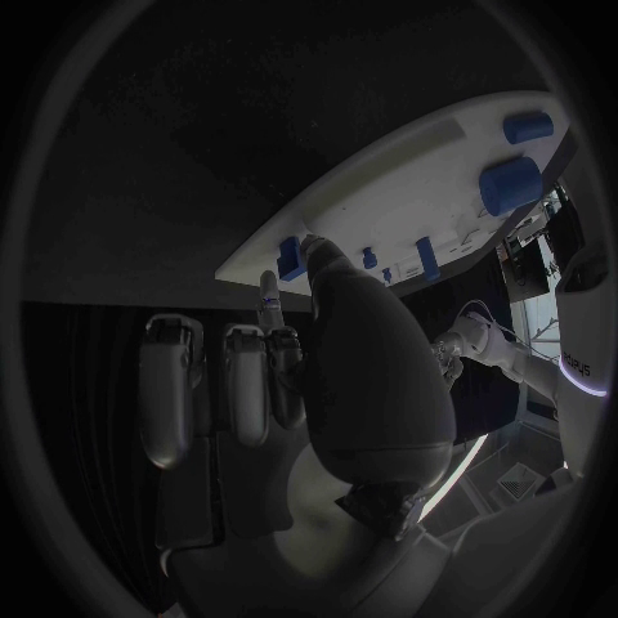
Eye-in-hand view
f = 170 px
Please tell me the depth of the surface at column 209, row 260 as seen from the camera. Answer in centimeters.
14.7

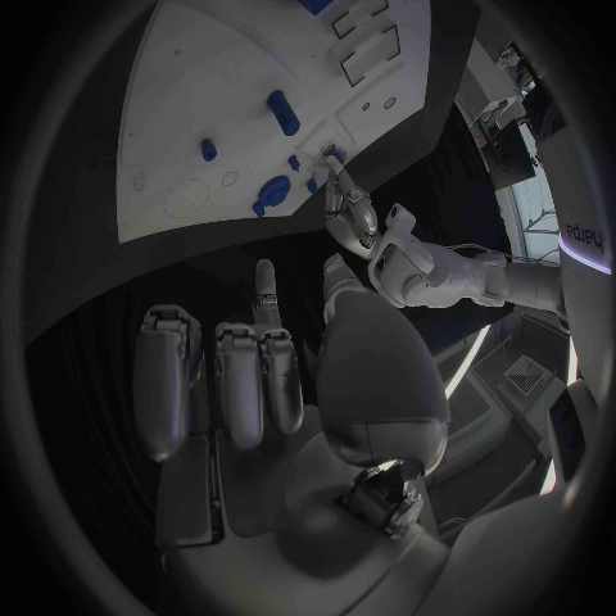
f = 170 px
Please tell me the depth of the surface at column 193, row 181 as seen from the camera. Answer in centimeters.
15.7

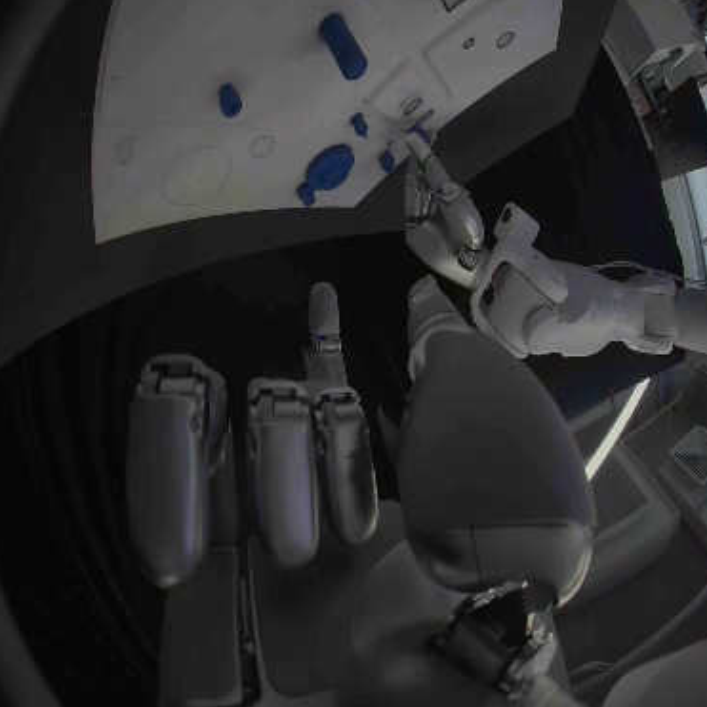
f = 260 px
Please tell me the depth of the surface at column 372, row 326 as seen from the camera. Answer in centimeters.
82.5

